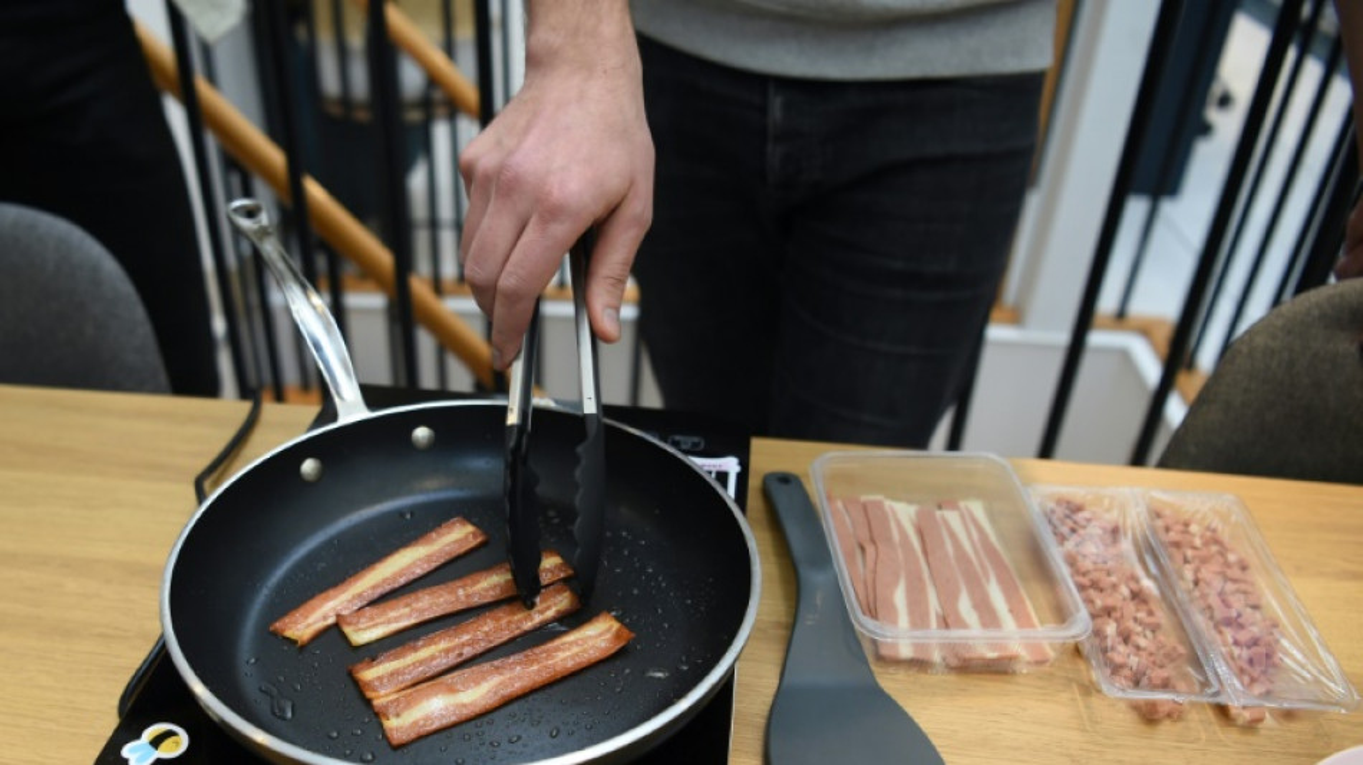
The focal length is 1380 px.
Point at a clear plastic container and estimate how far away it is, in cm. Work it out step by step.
Position in the image: (946, 563)
Endpoints: (814, 462), (1060, 646)
Size in the image = √((1060 − 814)² + (646 − 462)²) = 307 px
Physical size ≈ 15.8 cm
Distance from the camera = focal length × physical size / size in the image = 1380 × 15.8 / 307 = 71.0 cm
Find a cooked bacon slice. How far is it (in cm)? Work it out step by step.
Position in the image: (495, 682)
Endpoints: (383, 725), (627, 630)
Size in the image = √((627 − 383)² + (725 − 630)²) = 262 px
Physical size ≈ 11.6 cm
Distance from the camera = focal length × physical size / size in the image = 1380 × 11.6 / 262 = 61.1 cm
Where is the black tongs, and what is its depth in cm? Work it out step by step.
Position in the image: (584, 452)
Endpoints: (533, 604), (584, 234)
Size in the image = √((584 − 533)² + (604 − 234)²) = 373 px
Physical size ≈ 17.0 cm
Distance from the camera = focal length × physical size / size in the image = 1380 × 17.0 / 373 = 62.9 cm
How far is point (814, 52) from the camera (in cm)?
88.1
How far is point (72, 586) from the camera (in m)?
0.697
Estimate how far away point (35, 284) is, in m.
0.926
